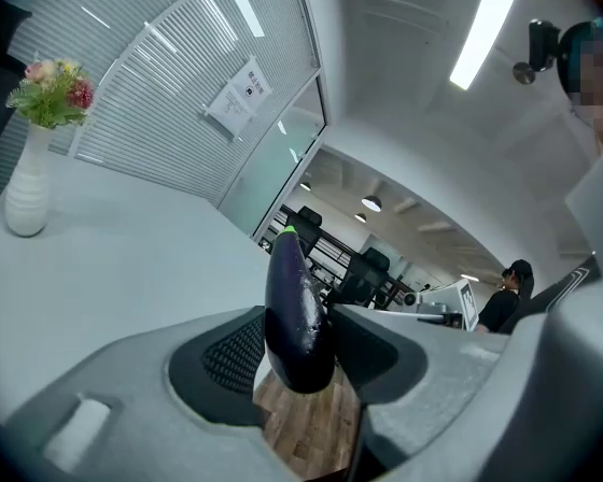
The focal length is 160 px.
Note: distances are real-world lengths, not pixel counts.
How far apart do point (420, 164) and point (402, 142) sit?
1.402 feet

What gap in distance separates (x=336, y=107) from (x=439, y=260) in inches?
223.47

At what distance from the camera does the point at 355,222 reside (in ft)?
14.801

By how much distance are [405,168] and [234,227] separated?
235.9cm

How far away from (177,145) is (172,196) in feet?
1.019

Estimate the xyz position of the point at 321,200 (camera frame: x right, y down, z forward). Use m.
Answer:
(0.588, -1.191, 4.662)

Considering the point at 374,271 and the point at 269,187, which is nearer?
the point at 374,271

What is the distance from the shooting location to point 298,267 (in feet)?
0.426

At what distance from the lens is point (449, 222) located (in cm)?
195.4

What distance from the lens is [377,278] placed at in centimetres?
180.5

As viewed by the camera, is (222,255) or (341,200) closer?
(222,255)

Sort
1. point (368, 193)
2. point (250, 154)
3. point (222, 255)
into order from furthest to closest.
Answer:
point (368, 193) → point (250, 154) → point (222, 255)

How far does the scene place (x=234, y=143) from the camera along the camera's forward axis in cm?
105.3

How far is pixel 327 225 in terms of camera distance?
464.8cm

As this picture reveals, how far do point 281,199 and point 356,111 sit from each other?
1901 millimetres

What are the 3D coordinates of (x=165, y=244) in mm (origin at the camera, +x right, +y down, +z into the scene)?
(-414, 19, 412)

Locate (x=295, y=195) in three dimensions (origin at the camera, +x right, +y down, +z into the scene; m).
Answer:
(-0.182, -1.389, 4.786)

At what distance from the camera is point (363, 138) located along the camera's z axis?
2.061 metres

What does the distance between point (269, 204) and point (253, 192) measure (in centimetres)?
47.7

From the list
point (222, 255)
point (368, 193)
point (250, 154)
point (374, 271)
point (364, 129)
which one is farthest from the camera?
point (368, 193)

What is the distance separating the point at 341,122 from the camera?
6.920ft

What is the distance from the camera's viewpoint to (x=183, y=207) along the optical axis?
2.349 feet

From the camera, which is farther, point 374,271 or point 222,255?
point 374,271
